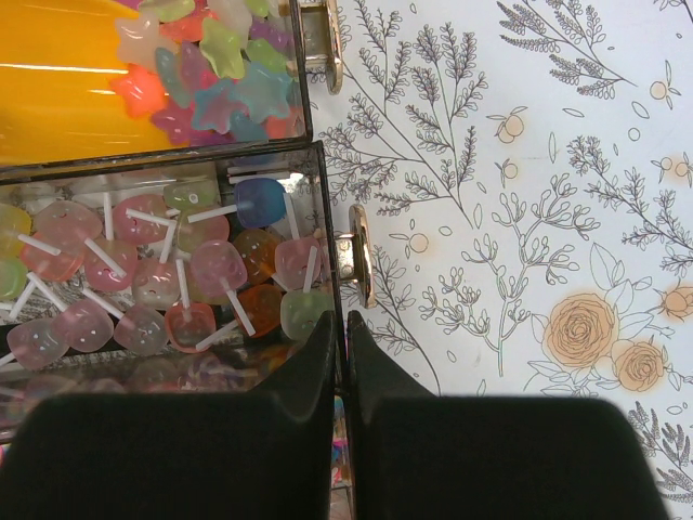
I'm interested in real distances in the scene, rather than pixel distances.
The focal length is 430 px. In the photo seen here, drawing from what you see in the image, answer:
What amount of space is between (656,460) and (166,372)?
25.8 centimetres

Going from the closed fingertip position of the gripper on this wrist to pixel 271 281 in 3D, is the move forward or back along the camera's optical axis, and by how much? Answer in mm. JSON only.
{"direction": "forward", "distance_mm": 26}

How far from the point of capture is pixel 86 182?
16.3cm

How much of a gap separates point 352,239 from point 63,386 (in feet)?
0.43

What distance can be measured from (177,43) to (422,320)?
0.15 m

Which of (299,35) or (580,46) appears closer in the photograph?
(299,35)

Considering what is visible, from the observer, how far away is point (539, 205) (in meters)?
0.20

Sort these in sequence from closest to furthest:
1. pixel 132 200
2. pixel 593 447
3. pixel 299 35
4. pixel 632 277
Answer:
pixel 593 447 → pixel 299 35 → pixel 132 200 → pixel 632 277

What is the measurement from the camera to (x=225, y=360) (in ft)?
0.56

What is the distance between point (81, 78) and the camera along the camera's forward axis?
5.94 inches

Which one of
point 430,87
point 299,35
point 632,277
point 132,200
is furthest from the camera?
point 632,277

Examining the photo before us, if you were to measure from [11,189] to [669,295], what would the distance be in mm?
303

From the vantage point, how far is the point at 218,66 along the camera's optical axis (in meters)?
0.15

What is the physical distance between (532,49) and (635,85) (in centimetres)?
5.4

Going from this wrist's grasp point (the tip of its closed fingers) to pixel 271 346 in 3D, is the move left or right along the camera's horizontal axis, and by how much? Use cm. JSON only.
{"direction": "left", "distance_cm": 3.0}

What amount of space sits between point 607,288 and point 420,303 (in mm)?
97

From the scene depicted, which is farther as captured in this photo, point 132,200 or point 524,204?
point 524,204

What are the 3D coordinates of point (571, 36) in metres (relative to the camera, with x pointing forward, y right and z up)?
(0.192, 0.102, 0.104)

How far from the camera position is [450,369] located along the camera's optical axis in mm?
210

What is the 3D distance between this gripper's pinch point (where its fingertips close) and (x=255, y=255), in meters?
0.05

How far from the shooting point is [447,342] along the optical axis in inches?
8.18

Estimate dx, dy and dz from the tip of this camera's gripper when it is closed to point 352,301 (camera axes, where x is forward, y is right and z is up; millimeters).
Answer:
(50, 4, 2)

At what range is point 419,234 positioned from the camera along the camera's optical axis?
0.20m

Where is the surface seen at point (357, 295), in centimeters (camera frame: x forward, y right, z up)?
(19.8, 0.5, -1.4)

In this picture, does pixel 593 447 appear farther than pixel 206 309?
No

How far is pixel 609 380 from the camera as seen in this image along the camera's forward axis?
0.722ft

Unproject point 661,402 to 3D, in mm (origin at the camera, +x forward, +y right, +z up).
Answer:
(225, 168, -74)
